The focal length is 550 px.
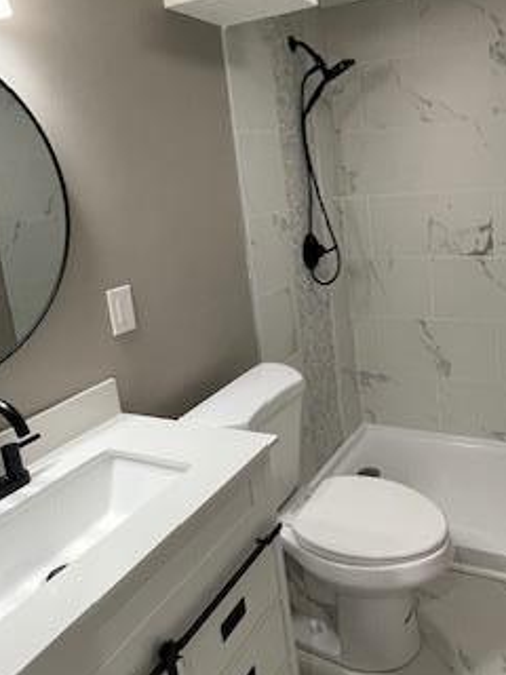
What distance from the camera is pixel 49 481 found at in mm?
1322

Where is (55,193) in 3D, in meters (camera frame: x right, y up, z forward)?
(-0.46, 0.36, 1.40)

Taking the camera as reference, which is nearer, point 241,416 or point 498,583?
point 241,416

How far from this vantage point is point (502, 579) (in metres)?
1.92

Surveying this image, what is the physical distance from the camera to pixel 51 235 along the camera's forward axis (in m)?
1.41

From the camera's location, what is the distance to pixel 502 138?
205 centimetres

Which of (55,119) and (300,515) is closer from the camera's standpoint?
(55,119)

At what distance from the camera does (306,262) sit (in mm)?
2322

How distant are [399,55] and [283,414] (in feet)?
5.22

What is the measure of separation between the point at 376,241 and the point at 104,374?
56.3 inches

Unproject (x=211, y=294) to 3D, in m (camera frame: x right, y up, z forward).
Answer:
(-0.12, 0.16, 1.87)

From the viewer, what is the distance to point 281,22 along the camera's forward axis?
2.07m

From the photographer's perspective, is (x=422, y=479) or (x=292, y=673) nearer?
(x=292, y=673)

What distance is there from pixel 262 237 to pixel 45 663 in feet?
4.83

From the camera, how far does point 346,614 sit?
1.72 meters

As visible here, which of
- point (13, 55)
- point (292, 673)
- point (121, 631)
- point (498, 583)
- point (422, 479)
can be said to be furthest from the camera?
point (422, 479)

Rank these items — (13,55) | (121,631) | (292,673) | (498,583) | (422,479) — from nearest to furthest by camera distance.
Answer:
1. (121,631)
2. (13,55)
3. (292,673)
4. (498,583)
5. (422,479)

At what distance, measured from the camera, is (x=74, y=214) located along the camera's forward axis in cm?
146

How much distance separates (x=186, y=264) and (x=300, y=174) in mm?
785

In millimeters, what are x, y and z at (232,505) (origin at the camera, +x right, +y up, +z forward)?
(-27, -345, 1236)

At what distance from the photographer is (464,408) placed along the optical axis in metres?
2.51

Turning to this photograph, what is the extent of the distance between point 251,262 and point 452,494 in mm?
1344

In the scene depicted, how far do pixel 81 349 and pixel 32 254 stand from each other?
26cm
